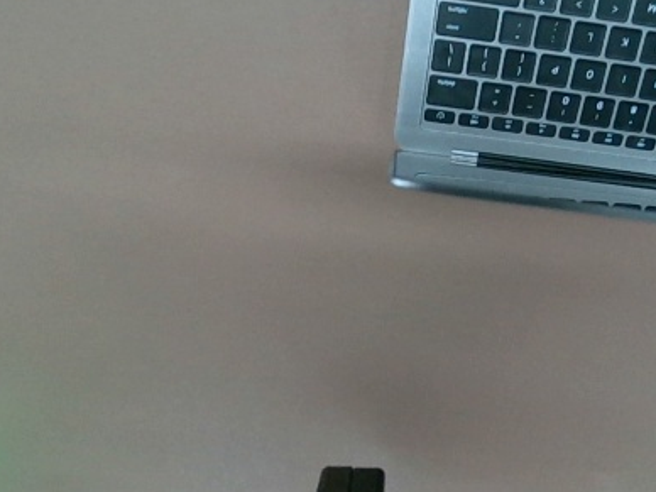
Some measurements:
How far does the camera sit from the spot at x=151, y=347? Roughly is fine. 44 centimeters
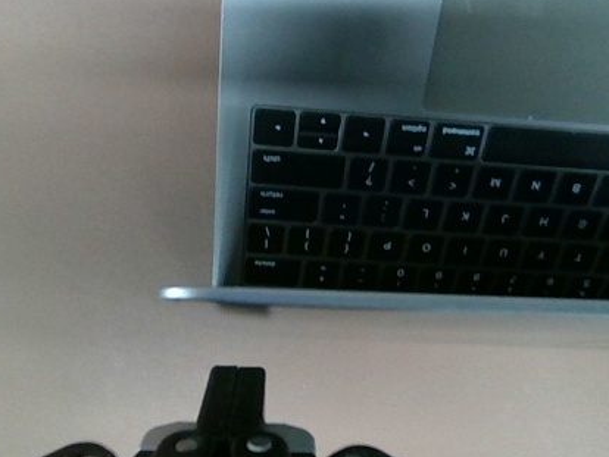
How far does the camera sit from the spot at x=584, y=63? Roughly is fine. 23 centimeters
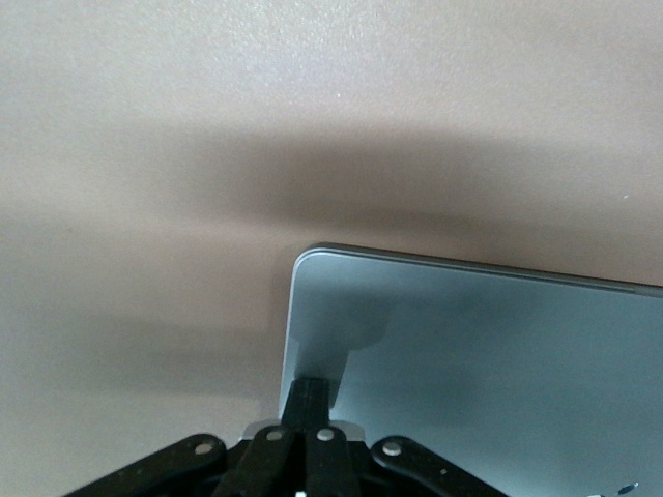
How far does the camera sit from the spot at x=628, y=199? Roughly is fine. 14 centimeters
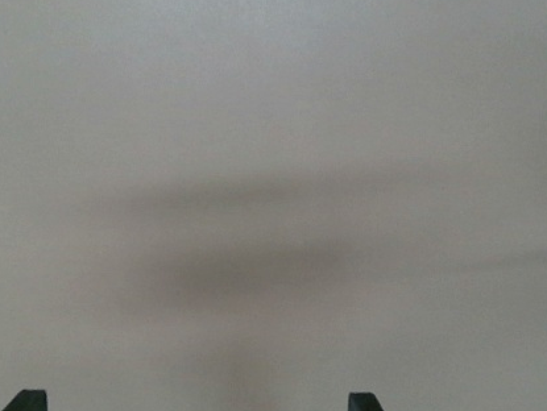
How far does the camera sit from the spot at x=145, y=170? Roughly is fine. 56 centimeters
